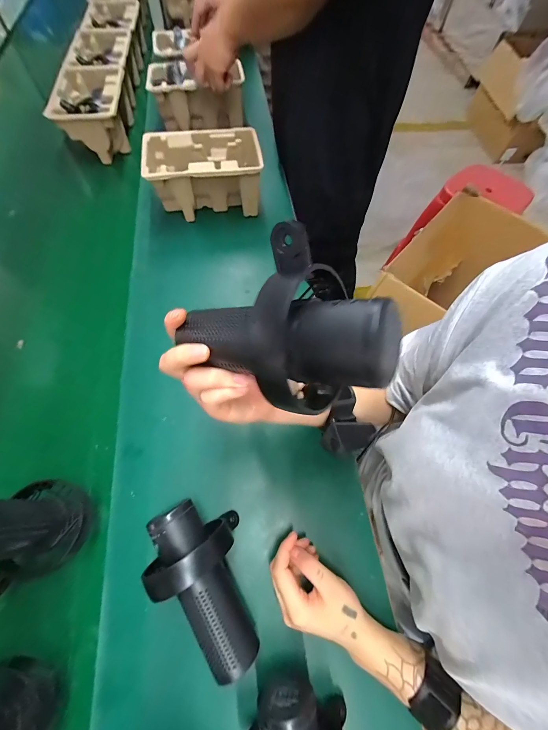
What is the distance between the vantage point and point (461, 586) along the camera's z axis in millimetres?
216

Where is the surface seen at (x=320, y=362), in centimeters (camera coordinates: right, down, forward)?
(2.8, -0.2, 17.7)

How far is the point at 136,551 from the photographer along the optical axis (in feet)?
1.27

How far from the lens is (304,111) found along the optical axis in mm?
577

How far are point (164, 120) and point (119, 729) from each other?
3.444ft

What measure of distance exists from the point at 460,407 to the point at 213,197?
60.3cm

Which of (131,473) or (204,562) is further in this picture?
(131,473)

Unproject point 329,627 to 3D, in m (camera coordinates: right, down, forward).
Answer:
(0.057, 0.270, 0.298)

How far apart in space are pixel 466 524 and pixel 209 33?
0.83 metres

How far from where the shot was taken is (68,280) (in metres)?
0.78

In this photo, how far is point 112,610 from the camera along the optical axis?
0.35m

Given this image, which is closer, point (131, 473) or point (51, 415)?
point (131, 473)

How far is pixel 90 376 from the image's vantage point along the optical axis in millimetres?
868

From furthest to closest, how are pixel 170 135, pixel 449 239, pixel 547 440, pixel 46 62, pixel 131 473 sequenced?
pixel 46 62 → pixel 449 239 → pixel 170 135 → pixel 131 473 → pixel 547 440

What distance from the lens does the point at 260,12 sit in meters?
0.48

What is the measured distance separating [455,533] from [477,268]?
0.77 metres

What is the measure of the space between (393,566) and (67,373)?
0.91 meters

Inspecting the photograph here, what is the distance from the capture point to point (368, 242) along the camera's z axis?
4.983 ft

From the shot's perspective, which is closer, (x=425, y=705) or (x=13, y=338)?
(x=425, y=705)

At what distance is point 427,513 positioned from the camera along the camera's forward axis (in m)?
0.25

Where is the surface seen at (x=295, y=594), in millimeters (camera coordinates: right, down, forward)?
(23, 241, 305)

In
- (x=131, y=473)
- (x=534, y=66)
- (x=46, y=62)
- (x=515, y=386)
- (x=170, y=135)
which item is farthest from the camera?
(x=534, y=66)

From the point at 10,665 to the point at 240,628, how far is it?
0.23 meters
